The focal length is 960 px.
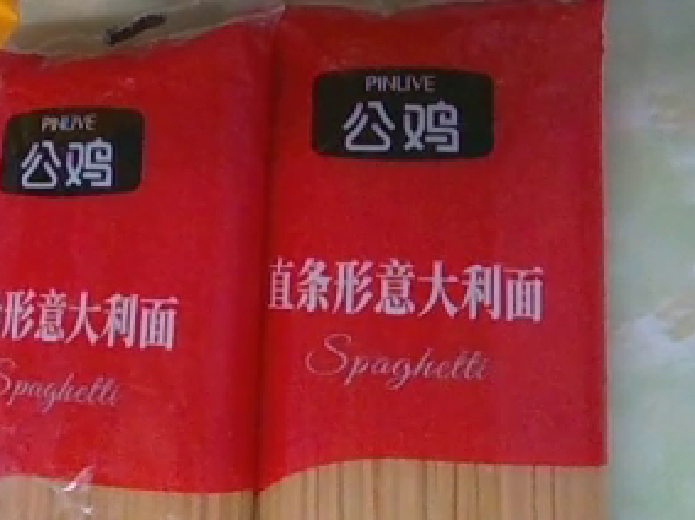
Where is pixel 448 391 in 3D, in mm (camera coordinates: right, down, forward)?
(20, 27, 211)

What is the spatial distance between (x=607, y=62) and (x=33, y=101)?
141mm

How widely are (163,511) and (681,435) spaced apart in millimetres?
119

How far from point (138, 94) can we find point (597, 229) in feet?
0.354

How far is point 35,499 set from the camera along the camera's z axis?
0.698 feet

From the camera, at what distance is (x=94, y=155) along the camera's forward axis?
0.713 ft

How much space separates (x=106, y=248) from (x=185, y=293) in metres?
0.021

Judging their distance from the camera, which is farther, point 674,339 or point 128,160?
point 674,339

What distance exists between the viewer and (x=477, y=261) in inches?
8.38

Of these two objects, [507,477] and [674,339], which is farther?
[674,339]

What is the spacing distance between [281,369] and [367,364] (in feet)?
0.064

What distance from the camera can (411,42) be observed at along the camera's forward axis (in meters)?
0.218

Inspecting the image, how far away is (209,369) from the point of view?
21.3 cm

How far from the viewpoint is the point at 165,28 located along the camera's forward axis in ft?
0.743

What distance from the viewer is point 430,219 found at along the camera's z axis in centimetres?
21.3

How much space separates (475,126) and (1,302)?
11.7cm

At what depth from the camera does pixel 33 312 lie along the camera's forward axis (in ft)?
0.715

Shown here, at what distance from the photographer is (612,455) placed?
237mm

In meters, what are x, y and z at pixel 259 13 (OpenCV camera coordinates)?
(-0.021, -0.059, 0.226)

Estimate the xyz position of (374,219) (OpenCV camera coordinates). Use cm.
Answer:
(0.5, -0.9, 21.4)
